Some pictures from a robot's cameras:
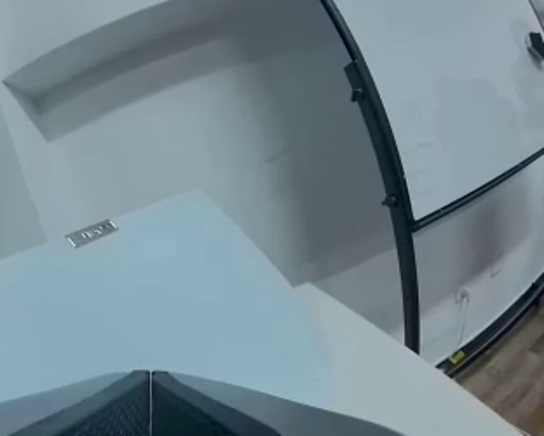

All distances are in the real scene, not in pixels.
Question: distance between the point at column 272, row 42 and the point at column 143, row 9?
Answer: Around 381 millimeters.

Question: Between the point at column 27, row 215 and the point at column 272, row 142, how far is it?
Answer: Around 656 millimeters.

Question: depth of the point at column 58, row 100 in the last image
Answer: Around 548 millimeters.

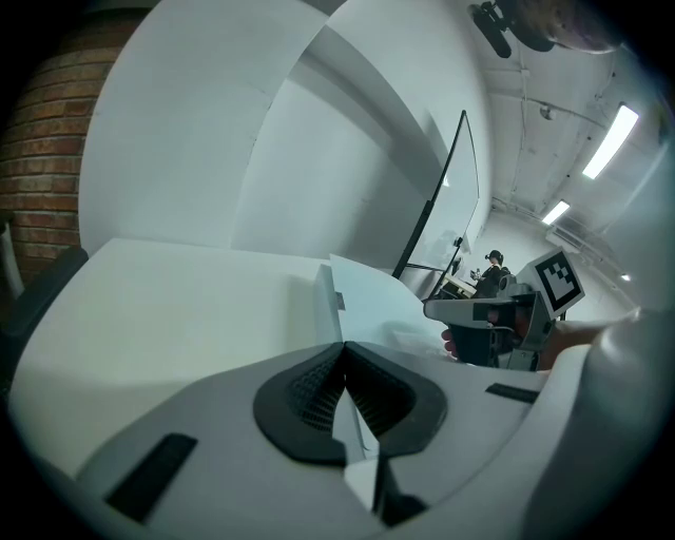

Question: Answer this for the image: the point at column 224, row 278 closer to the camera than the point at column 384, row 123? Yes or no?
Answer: Yes.

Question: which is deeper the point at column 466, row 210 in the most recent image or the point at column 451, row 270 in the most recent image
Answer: The point at column 451, row 270 in the most recent image.

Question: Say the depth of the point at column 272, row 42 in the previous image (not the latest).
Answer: Around 742 millimeters.

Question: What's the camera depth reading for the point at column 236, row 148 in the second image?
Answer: Around 262 millimeters.

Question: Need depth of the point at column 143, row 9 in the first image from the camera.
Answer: Around 486 millimeters.

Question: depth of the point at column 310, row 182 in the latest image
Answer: Around 584 millimeters.

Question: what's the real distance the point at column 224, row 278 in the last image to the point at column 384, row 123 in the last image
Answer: Around 925 millimeters.

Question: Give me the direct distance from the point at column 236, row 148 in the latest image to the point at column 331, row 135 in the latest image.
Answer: Around 421 millimeters.

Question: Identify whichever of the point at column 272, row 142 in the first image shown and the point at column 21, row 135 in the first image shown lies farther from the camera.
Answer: The point at column 272, row 142 in the first image shown.

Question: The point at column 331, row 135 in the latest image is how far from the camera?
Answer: Around 526 millimeters.

